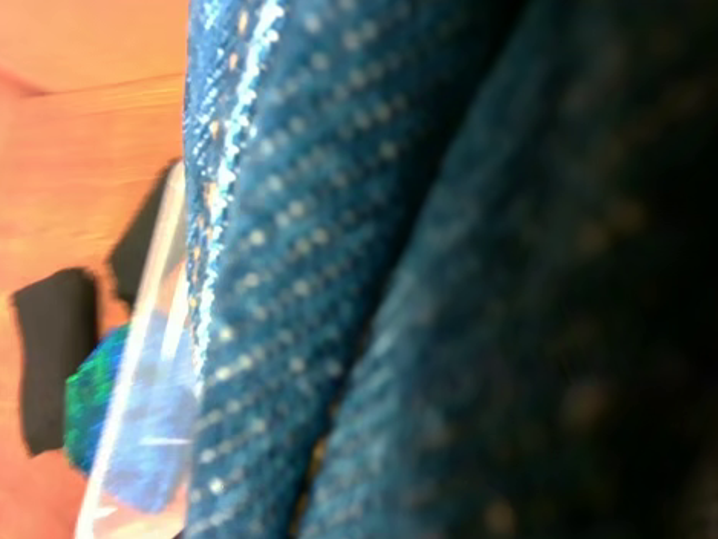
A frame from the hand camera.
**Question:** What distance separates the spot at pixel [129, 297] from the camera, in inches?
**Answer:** 26.0in.

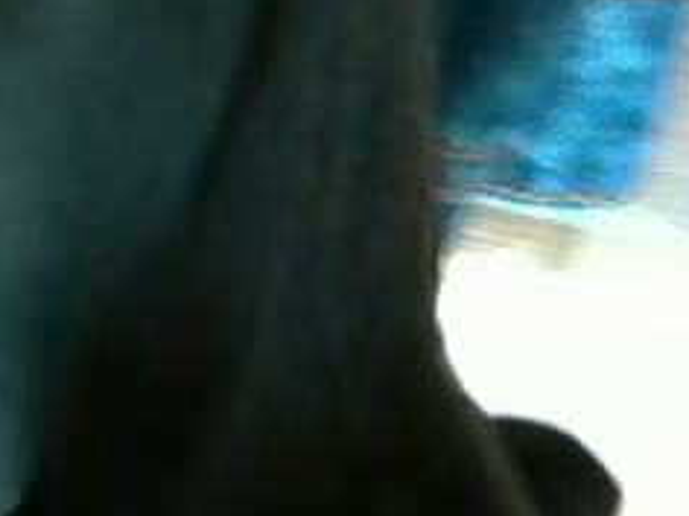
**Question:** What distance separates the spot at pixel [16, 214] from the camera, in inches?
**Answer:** 7.0in.

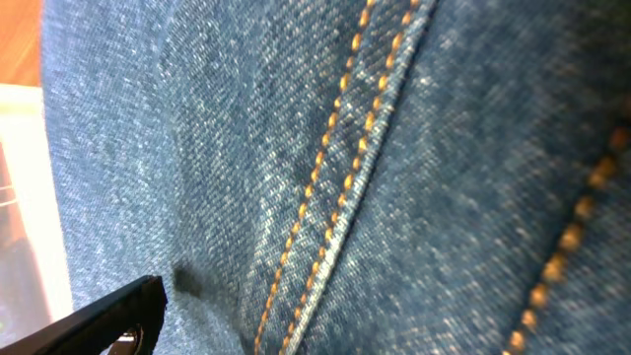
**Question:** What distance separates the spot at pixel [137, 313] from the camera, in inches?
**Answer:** 3.2in.

